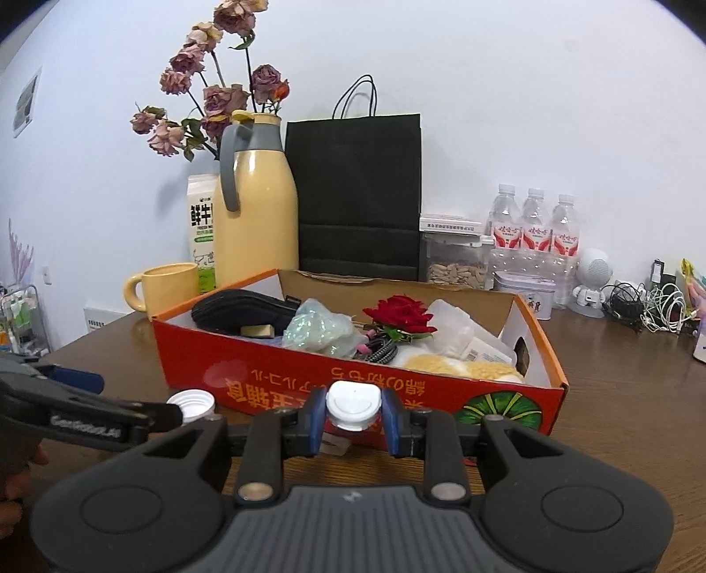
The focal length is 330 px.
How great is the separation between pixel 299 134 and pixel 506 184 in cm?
40.9

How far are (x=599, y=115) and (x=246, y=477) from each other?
2.668ft

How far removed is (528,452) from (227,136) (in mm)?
460

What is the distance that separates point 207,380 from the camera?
0.823 ft

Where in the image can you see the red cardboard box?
(309,387)

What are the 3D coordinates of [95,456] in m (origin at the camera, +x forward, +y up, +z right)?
(0.175, -0.105, -0.197)

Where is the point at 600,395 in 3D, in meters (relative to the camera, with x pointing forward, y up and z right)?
(0.269, -0.082, 0.262)

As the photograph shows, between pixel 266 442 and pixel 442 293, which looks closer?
pixel 266 442

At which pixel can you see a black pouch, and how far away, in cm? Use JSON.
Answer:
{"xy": [240, 311], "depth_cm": 30.1}

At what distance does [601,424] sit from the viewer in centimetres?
22.5

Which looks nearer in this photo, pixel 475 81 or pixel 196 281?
pixel 196 281

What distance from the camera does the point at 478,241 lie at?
1.553 ft

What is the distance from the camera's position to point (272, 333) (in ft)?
1.078

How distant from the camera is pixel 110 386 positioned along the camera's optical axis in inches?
10.50

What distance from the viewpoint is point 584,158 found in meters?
0.493

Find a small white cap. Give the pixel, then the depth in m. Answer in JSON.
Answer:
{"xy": [353, 405], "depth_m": 0.122}

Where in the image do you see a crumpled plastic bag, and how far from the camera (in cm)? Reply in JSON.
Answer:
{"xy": [322, 331], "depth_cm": 24.5}

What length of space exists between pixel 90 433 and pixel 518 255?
2.101ft

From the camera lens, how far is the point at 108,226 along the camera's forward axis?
83.3 centimetres

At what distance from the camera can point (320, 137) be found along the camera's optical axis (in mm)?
525

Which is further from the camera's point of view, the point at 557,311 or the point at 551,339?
the point at 557,311
